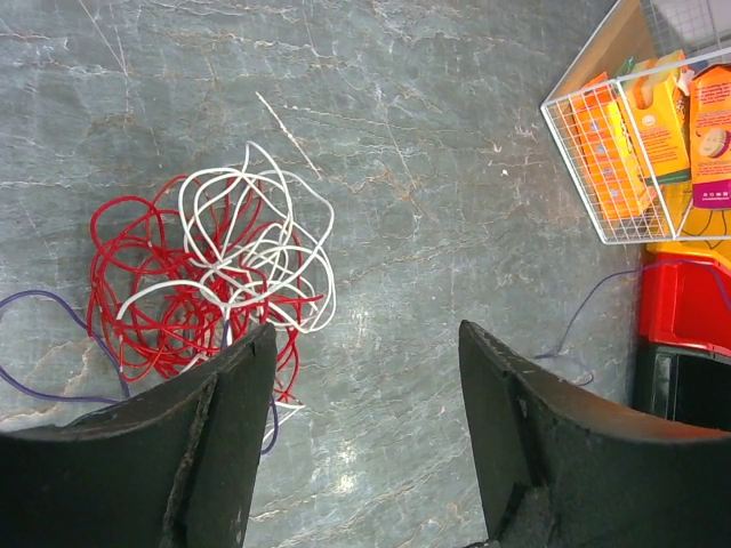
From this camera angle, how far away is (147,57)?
24.5 cm

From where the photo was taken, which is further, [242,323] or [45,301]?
[242,323]

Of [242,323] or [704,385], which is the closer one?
[242,323]

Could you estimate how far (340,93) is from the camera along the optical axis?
0.32m

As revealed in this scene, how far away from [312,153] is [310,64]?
0.06 m

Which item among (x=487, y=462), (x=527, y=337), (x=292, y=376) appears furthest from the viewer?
(x=527, y=337)

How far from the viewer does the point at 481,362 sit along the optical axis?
0.11 metres

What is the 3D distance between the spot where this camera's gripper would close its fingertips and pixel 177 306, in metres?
0.15

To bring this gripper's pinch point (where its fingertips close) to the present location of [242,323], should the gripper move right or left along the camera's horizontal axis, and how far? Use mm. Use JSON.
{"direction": "left", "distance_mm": 75}

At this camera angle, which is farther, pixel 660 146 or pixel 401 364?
pixel 660 146

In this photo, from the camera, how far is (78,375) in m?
0.23

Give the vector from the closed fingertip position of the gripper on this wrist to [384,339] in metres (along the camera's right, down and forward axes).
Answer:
(0.011, 0.030, 0.195)

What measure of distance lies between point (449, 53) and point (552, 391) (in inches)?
14.78

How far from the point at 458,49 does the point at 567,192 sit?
0.21m

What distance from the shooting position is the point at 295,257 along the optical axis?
299 mm

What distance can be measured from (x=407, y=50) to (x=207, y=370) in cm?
33.7

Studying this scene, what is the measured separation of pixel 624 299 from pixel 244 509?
0.60 metres

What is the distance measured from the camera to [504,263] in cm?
43.5

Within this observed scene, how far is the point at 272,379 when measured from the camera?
0.14m

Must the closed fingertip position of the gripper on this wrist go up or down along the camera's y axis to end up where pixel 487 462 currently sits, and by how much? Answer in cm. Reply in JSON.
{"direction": "down", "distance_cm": 2.7}

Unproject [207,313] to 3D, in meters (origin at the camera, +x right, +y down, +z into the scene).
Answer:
(-0.094, 0.022, 0.253)

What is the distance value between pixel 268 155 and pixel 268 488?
0.701 ft

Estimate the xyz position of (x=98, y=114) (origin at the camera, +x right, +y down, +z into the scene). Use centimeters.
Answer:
(-14.3, -8.4, 23.2)

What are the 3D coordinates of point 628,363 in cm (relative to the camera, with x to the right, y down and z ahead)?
(34.3, 11.9, 59.5)

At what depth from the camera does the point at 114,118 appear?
23.6 centimetres

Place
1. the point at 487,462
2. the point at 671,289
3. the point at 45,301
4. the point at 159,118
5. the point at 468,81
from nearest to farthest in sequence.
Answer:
1. the point at 487,462
2. the point at 45,301
3. the point at 159,118
4. the point at 468,81
5. the point at 671,289

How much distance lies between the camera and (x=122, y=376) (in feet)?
0.77
